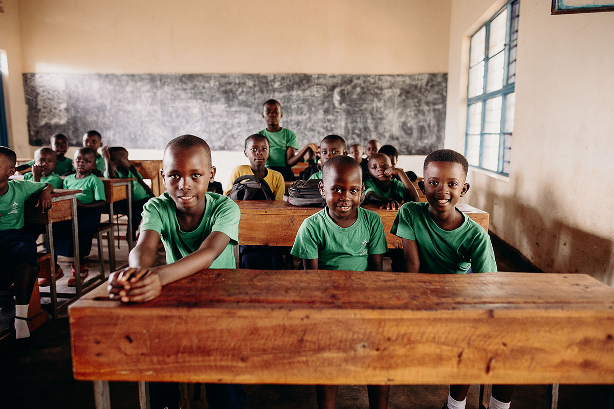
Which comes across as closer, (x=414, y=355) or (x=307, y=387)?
(x=414, y=355)

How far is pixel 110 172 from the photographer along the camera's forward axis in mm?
4043

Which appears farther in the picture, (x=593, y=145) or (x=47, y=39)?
(x=47, y=39)

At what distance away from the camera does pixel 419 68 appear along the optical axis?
243 inches

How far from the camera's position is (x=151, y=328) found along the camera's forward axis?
849 millimetres

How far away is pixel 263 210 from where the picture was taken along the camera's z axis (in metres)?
2.20

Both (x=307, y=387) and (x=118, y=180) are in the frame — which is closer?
(x=307, y=387)

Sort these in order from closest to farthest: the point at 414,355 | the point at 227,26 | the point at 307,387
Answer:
the point at 414,355 < the point at 307,387 < the point at 227,26

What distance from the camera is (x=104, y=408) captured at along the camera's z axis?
0.94 meters

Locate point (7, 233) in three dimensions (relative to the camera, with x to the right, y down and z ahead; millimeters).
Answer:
(-1787, 176, 2305)

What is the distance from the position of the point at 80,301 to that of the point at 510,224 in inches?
151

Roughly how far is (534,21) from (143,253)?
11.9 feet

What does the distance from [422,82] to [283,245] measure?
4.92 meters

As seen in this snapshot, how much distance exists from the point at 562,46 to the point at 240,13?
4944mm

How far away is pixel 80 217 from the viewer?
10.5 ft

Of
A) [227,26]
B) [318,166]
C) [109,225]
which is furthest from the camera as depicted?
[227,26]

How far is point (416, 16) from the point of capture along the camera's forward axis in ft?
19.9

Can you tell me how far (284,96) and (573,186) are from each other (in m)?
4.64

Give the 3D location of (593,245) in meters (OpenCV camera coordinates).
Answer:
(1.76, 0.25, 2.38)

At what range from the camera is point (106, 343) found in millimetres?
855

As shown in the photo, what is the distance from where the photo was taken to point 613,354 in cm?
86

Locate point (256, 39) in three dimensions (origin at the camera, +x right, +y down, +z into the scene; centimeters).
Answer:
(-83, -270, 630)

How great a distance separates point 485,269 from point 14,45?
8.19m
